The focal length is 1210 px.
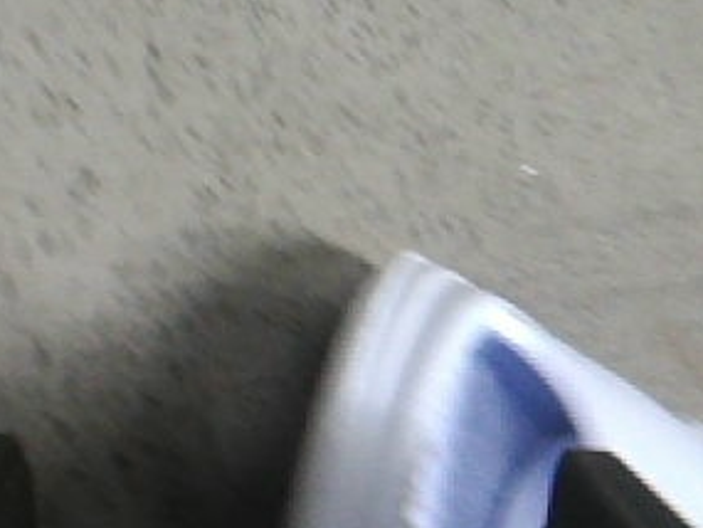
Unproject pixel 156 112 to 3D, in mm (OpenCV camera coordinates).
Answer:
(-28, -22, 175)

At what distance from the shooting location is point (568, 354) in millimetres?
195

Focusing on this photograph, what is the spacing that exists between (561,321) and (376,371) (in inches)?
4.69

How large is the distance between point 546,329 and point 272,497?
0.346ft

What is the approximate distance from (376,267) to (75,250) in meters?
0.073

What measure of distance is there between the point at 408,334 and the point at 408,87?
0.248 feet

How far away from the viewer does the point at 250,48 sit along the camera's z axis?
19.6 cm

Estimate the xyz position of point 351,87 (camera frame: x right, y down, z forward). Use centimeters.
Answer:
(0.0, -3.2, 22.0)

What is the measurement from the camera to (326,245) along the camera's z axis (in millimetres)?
207

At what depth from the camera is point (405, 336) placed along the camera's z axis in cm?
17.5

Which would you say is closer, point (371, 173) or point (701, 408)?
point (371, 173)

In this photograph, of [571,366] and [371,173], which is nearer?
[571,366]

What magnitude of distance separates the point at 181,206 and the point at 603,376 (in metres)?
0.075

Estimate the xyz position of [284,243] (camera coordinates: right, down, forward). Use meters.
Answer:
(-0.011, -0.003, 0.198)

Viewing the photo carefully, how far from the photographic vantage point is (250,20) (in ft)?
0.645

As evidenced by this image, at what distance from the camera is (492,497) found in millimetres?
178

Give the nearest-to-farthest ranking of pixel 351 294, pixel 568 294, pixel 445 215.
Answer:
pixel 351 294 → pixel 445 215 → pixel 568 294

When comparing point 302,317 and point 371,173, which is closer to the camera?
point 302,317

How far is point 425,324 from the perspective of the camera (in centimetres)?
17.7

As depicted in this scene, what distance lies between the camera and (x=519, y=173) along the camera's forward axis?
0.274m

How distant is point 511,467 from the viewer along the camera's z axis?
7.24 inches

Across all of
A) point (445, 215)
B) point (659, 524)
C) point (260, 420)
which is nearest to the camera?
point (659, 524)

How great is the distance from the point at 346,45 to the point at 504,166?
6.2 centimetres
